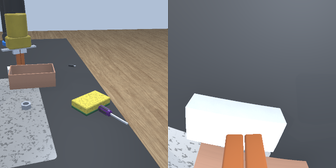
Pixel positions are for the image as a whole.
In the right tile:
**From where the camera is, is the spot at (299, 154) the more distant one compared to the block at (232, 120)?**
Yes.

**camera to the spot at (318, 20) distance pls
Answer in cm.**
10.6 cm.

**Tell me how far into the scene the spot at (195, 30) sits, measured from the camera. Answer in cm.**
10.3 cm.

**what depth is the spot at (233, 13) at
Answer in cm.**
10.0 cm.

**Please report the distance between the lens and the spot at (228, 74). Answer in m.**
0.120 m.

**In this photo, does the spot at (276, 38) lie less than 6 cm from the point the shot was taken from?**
No.

